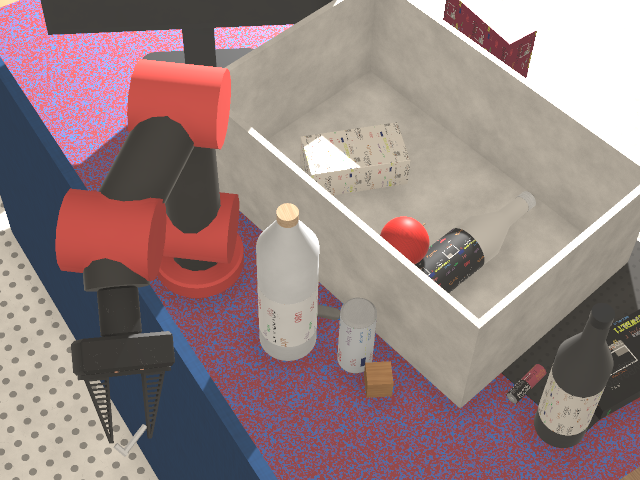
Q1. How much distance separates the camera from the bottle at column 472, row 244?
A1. 1.83 m

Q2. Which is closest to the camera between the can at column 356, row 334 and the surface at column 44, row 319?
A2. The can at column 356, row 334

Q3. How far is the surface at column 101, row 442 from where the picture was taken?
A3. 2.42 m

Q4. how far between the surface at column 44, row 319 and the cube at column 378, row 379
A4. 1.11 m

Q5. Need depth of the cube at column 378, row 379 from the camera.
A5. 1.73 m

